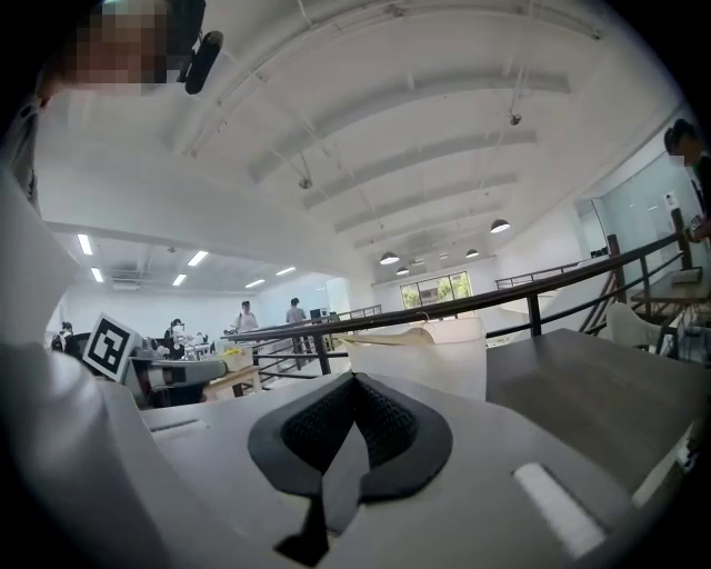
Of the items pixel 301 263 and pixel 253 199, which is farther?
pixel 301 263

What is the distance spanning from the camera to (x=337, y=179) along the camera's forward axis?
319.2cm

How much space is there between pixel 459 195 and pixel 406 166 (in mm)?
2057

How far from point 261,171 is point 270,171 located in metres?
0.213

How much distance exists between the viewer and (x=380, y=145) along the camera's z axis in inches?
98.09

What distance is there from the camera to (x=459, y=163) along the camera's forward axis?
2951 mm

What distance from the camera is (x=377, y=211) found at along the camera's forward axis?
4541mm

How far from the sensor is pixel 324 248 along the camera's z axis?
15.313ft

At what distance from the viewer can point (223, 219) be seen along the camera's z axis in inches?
77.10

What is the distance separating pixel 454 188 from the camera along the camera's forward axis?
3.754m

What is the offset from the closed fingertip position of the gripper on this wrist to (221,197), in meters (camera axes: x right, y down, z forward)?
(-2.042, -1.450, 1.804)

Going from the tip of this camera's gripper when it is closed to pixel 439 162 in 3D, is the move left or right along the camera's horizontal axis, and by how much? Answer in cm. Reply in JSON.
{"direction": "right", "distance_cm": 178.4}

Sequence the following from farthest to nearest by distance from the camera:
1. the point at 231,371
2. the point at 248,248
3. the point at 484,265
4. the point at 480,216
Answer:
the point at 484,265, the point at 480,216, the point at 248,248, the point at 231,371

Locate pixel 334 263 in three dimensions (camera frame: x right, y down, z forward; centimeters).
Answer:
(-72.3, -81.0, 505.7)

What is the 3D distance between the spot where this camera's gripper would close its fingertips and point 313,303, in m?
5.999

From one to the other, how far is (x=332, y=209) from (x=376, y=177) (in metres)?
1.502

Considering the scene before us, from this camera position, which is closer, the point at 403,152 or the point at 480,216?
the point at 403,152

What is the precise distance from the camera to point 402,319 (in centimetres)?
95.9

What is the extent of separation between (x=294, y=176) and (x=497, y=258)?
7694 millimetres

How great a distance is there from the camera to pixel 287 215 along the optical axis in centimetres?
335.5

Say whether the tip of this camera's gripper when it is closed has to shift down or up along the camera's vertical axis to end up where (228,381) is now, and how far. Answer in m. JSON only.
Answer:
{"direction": "down", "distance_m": 0.606}

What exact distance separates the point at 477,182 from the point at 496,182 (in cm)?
61.2

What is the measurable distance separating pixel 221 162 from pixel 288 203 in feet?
5.477

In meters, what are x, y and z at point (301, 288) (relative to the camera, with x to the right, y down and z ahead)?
(-2.102, -0.076, 6.012)

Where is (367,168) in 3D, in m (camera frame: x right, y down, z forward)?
(0.177, -2.533, 3.033)

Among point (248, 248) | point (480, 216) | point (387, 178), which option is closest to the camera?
point (248, 248)

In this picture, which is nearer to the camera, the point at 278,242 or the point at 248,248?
the point at 248,248
